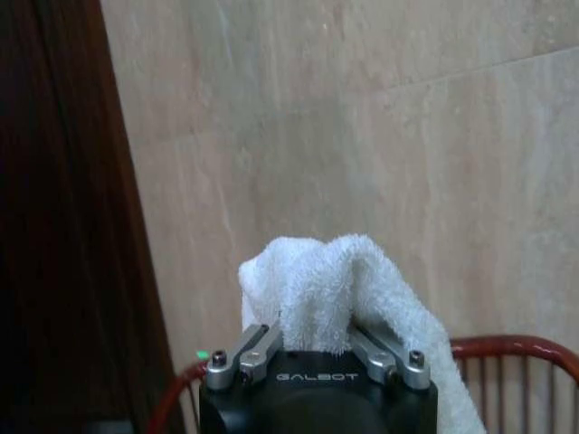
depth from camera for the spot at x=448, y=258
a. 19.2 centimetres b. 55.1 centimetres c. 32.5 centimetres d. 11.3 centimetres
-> c. 32.5 centimetres
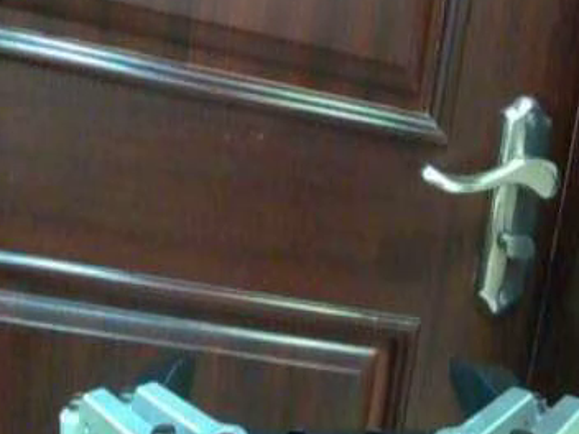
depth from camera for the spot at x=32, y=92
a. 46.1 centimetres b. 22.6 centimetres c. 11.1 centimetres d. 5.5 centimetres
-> a. 46.1 centimetres
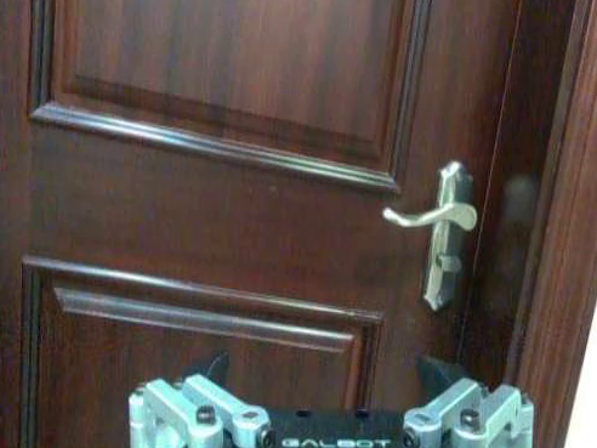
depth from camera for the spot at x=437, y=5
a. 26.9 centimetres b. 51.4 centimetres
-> b. 51.4 centimetres
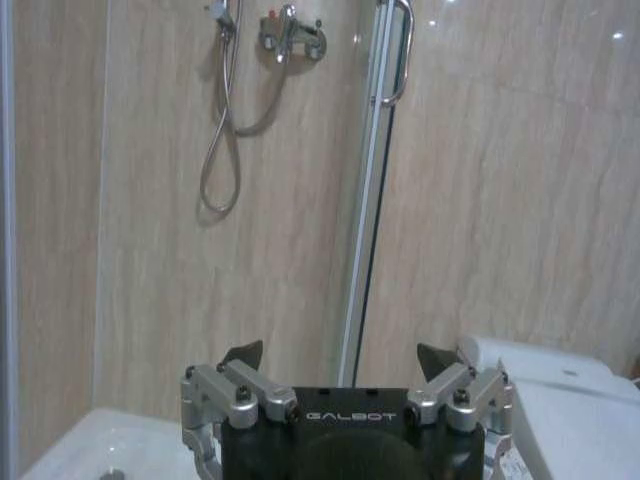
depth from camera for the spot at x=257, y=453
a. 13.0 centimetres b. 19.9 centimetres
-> a. 13.0 centimetres
